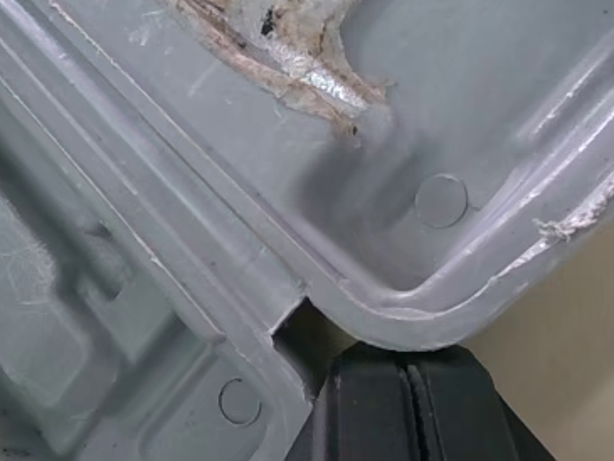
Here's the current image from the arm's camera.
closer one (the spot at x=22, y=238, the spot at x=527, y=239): The spot at x=527, y=239
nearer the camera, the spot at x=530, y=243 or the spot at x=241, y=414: The spot at x=530, y=243
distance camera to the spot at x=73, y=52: 4.7 inches
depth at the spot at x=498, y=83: 3.8 inches
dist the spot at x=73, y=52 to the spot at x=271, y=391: 2.8 inches
